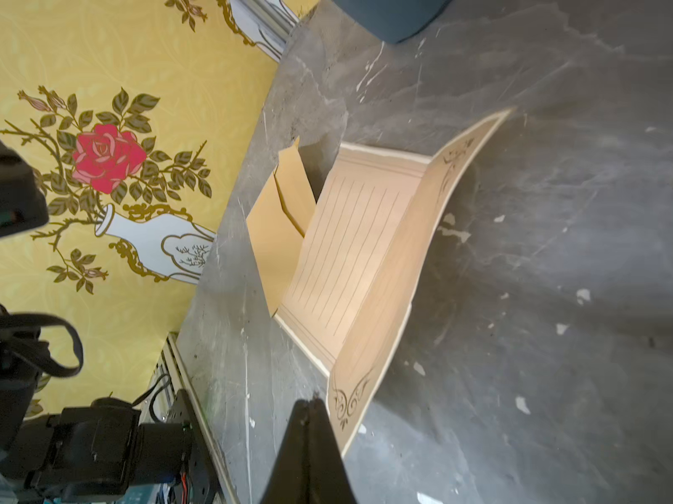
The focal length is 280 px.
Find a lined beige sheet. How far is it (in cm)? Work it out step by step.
Pixel: (374, 177)
Edges: (296, 342), (387, 150)
Apparent span = √((387 − 296)² + (342 − 150)²) = 212 px
Actual span ≈ 19.0 cm
Distance = focal length × actual span ÷ apparent span = 280 × 19.0 ÷ 212 = 25.1 cm
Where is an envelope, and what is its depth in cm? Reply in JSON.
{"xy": [282, 212], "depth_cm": 38.2}
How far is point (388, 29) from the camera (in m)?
0.28
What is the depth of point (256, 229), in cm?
43.7
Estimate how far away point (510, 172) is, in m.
0.17
